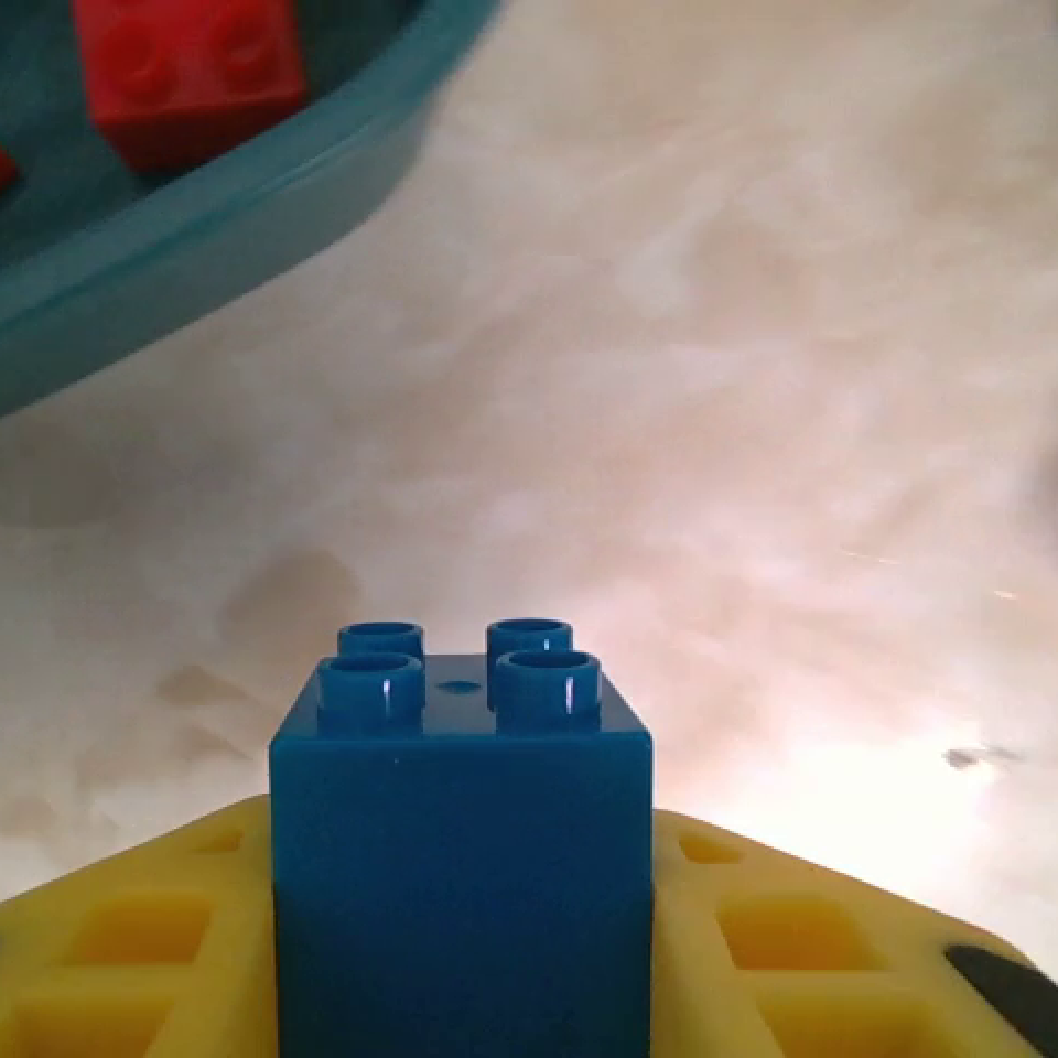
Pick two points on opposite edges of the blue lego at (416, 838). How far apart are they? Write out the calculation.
True size ~ 3.0 cm
Endpoints: (274, 838), (651, 838)
Size in pixels = 651 - 274 = 377 px
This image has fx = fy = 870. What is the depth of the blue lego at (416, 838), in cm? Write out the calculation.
Distance = focal length * true size / size in pixels = 870 * 3.0 / 377 = 6.9 cm
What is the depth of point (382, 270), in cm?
15.2
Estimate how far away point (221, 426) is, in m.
0.150
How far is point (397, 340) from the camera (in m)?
0.152
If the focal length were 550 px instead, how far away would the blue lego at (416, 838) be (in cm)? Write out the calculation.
Distance = focal length * true size / size in pixels = 550 * 3.0 / 377 = 4.4 cm
